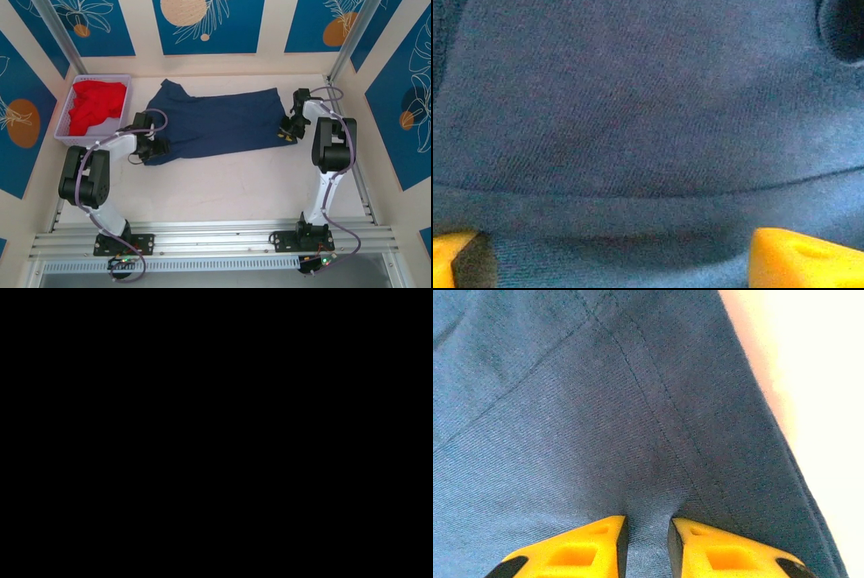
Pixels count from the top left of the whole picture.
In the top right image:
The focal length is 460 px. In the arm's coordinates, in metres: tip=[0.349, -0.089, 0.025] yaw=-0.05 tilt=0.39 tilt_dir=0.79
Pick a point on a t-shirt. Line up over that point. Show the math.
T-shirt: at (644, 36)
Spot straight below the gripper: (616, 252)
Offset right in the image ≈ 0.005 m
Offset up in the image ≈ 0.044 m
Image right, in the arm's axes = (cos(yaw), sin(yaw)) = (cos(-0.05), sin(-0.05)) = (0.999, -0.050)
Image up, in the arm's axes = (-sin(yaw), cos(yaw)) = (0.050, 0.999)
Move = offset right · image right + offset up · image up = 0.005 · (0.999, -0.050) + 0.044 · (0.050, 0.999) = (0.007, 0.044) m
New position = tip + move = (0.349, -0.089) + (0.007, 0.044) = (0.356, -0.045) m
Distance to move = √(0.007² + 0.044²) = 0.045 m
Already lined up (within 0.02 m)? 0.045 ≥ 0.02, so no
